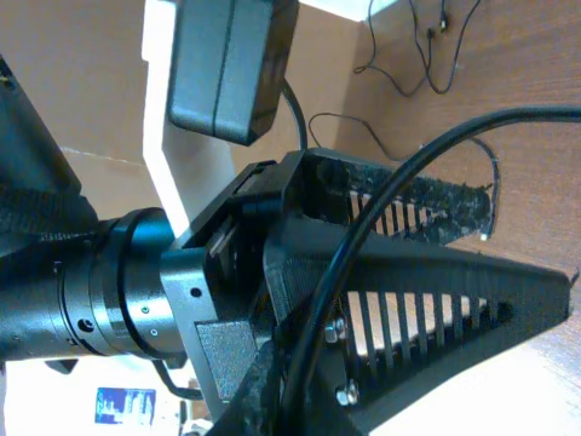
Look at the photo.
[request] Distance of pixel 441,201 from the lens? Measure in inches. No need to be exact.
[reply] 6 inches from the camera.
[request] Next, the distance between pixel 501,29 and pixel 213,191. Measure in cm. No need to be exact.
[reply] About 50 centimeters.
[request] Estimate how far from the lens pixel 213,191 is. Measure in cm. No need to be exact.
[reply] 14 centimeters or so.
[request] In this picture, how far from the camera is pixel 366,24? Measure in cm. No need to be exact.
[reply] 85 centimeters.
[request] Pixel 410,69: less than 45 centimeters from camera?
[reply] No
